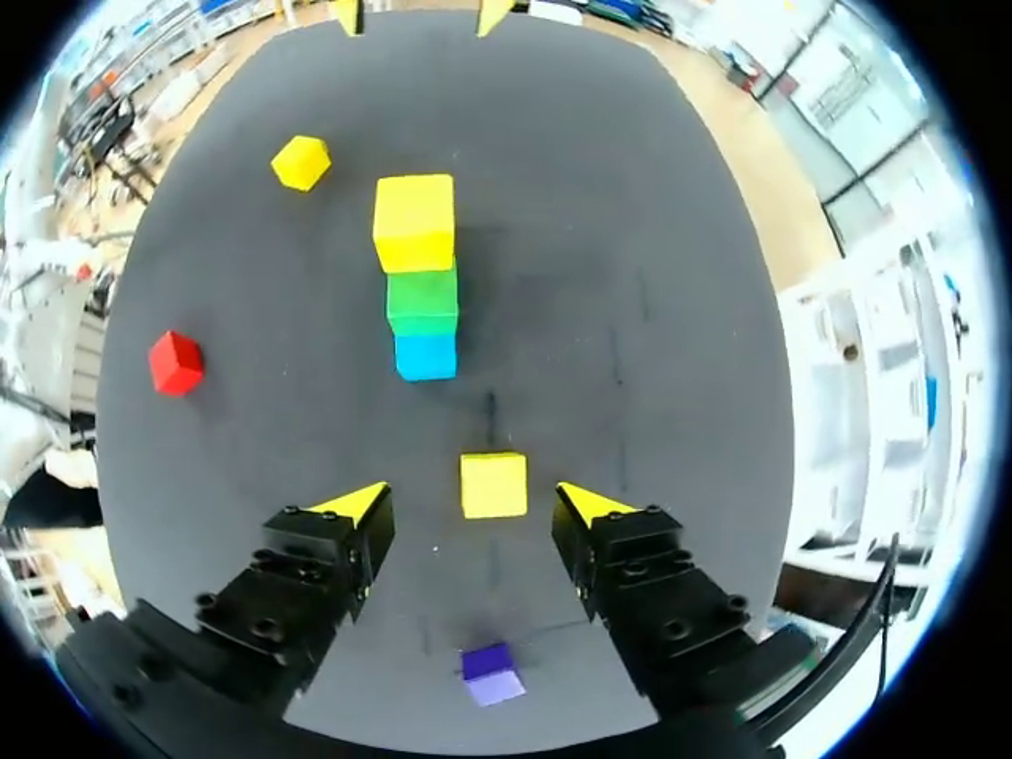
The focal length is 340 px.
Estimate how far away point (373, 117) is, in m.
0.227
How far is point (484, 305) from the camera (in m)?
0.202
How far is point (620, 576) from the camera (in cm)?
6.3
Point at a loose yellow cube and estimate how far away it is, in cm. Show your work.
Pixel: (494, 486)
Edges: (460, 485), (527, 485)
Span in the image = 527 - 460 = 67 px
True span ≈ 3.2 cm
Distance = focal length · true span / span in the image = 340 · 3.2 / 67 = 16.2 cm
